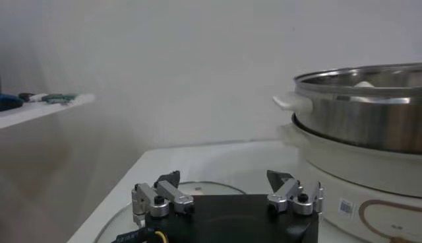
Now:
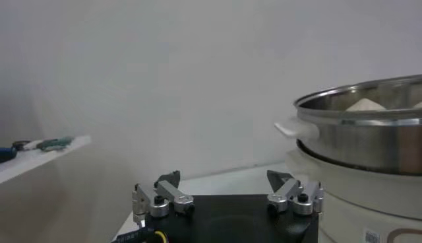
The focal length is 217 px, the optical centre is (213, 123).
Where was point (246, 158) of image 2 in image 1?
[242, 132]
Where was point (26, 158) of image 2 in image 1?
[31, 108]
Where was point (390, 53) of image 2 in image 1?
[401, 41]
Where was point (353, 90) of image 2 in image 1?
[354, 73]
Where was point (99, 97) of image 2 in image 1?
[104, 57]
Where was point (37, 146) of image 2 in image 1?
[43, 99]
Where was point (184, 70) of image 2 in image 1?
[190, 38]
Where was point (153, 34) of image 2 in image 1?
out of view
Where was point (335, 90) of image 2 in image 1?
[337, 72]
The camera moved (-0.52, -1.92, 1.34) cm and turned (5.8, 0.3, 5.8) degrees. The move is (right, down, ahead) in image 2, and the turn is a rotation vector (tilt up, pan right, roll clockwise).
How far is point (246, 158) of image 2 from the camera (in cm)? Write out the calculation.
In image 1: (242, 132)
Lens distortion: small
With the camera's turn undone = (242, 132) rotated by (-5.8, -0.3, -5.8) degrees = (243, 151)
Shift in y = 151 − 158 = -7 px, too small to triangulate
Depth ≈ 67.6 cm
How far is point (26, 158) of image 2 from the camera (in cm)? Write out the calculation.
In image 1: (31, 108)
Lens distortion: small
With the camera's turn undone = (31, 108) rotated by (-5.8, -0.3, -5.8) degrees = (29, 149)
Shift in y = 149 − 158 = -9 px, too small to triangulate
Depth ≈ 42.4 cm
